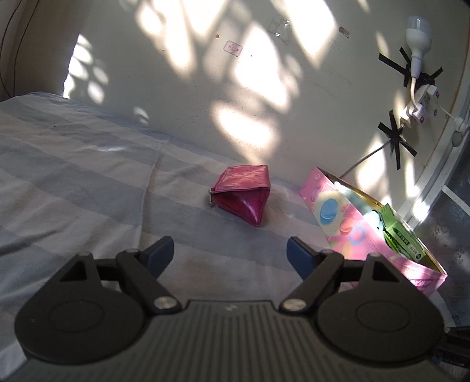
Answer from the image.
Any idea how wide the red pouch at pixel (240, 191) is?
About 6.6 cm.
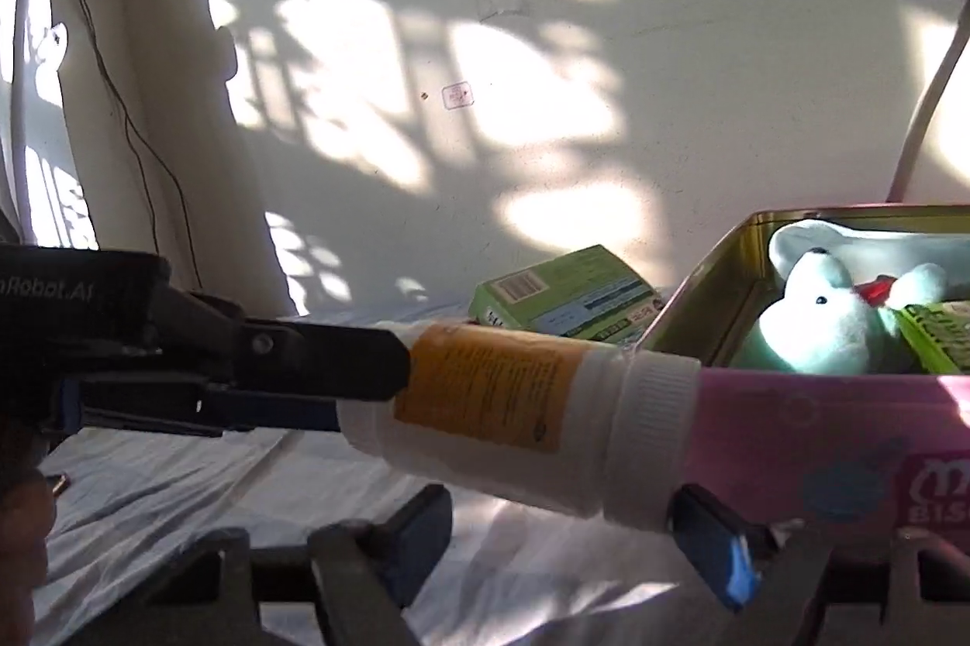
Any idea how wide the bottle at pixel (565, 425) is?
About 4.3 cm.
